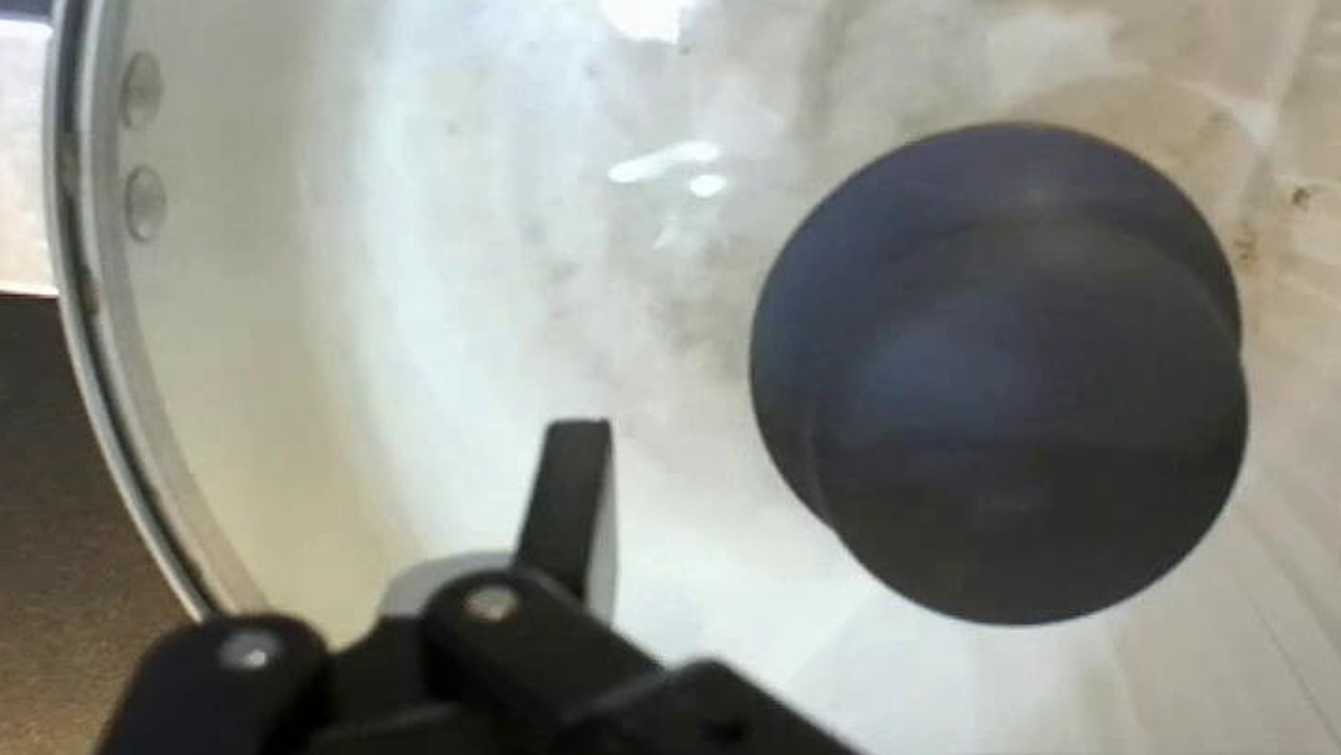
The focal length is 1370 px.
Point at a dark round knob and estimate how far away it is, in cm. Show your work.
Location: (1025, 414)
Opposite edges: (838, 187), (1189, 553)
Apparent span = √((1189 - 838)² + (553 - 187)²) = 507 px
Actual span ≈ 6.2 cm
Distance from the camera = focal length · actual span / apparent span = 1370 · 6.2 / 507 = 16.8 cm
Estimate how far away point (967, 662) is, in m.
0.318
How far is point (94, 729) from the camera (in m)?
0.323
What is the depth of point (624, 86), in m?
0.267
